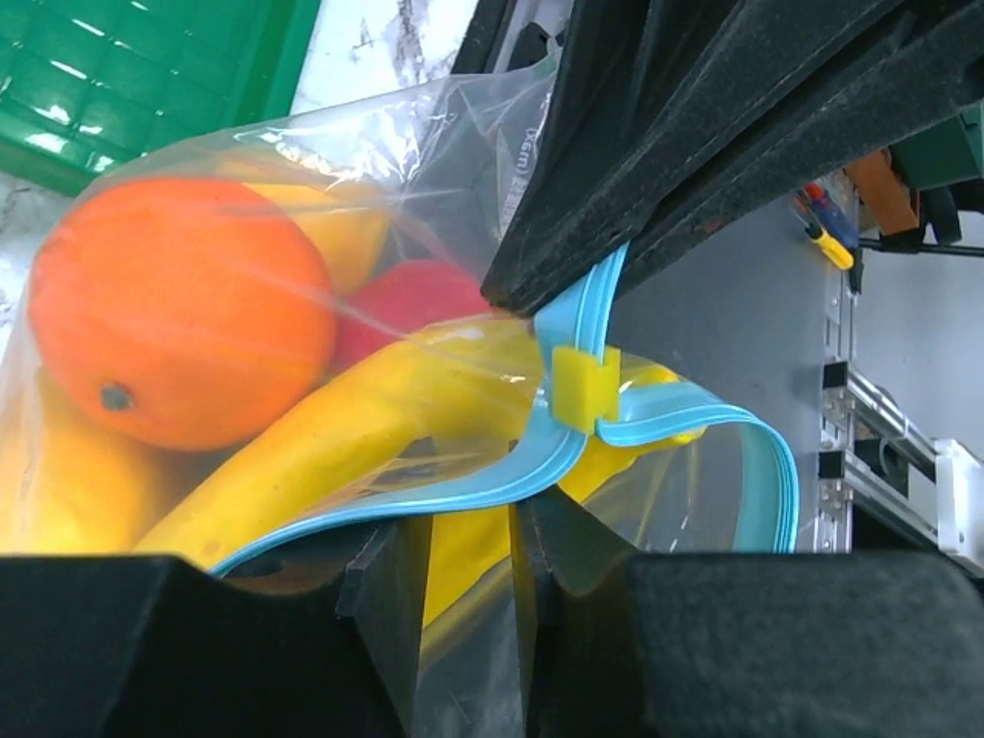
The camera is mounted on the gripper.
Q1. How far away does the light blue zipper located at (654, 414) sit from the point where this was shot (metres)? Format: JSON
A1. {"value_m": 0.111}

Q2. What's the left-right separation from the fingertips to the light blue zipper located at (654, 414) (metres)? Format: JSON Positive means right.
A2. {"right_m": 0.036}

